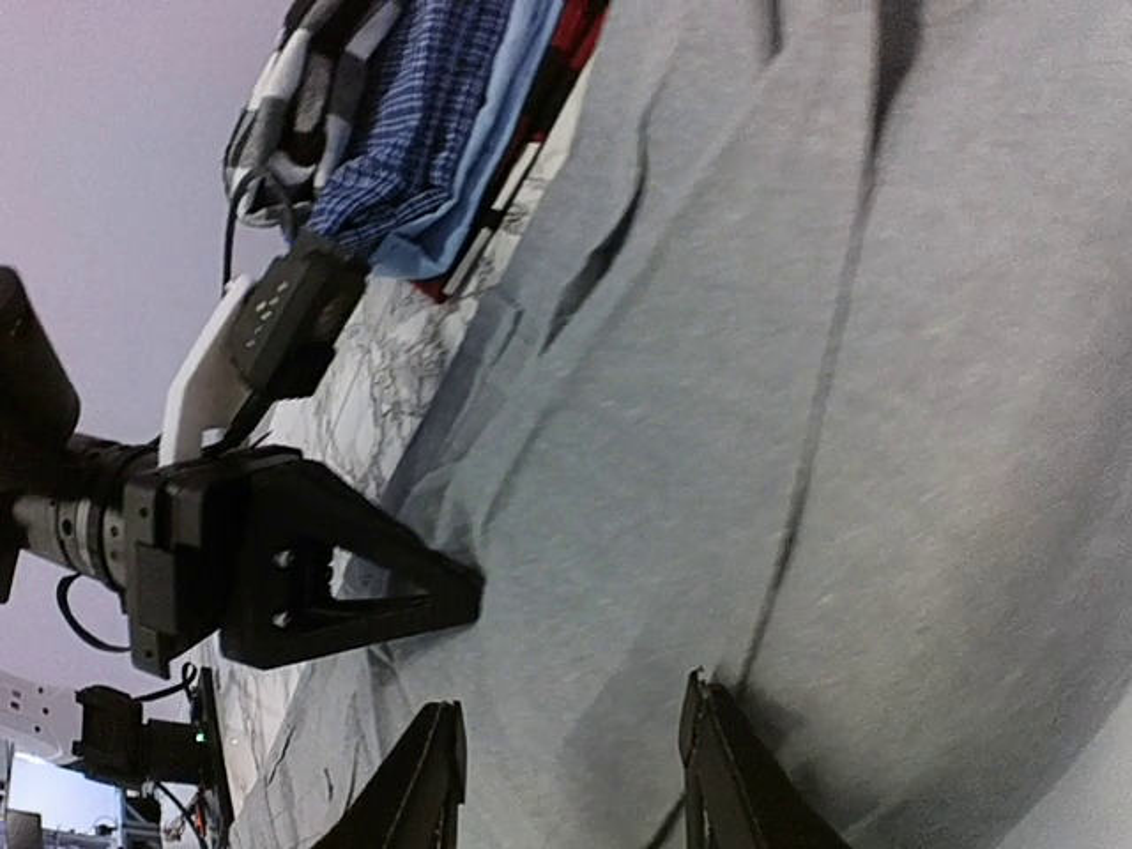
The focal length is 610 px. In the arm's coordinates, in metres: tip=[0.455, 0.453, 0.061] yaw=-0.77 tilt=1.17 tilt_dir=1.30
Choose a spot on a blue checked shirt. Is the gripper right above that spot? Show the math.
Blue checked shirt: at (427, 96)
Going straight down, the gripper lands at: (668, 722)
Offset right in the picture ~ -0.059 m
Offset up in the picture ~ 0.235 m
Picture right, in the arm's axes = (cos(yaw), sin(yaw)) = (cos(-0.77), sin(-0.77)) = (0.718, -0.696)
Picture up, in the arm's axes = (-sin(yaw), cos(yaw)) = (0.696, 0.718)
Move = offset right * picture right + offset up * picture up = -0.059 * (0.718, -0.696) + 0.235 * (0.696, 0.718) = (0.121, 0.210) m
New position = tip + move = (0.455, 0.453) + (0.121, 0.210) = (0.576, 0.663) m
Distance to move = sqrt(0.121**2 + 0.210**2) = 0.242 m
Lined up (within 0.02 m)? 0.242 >= 0.02, so no
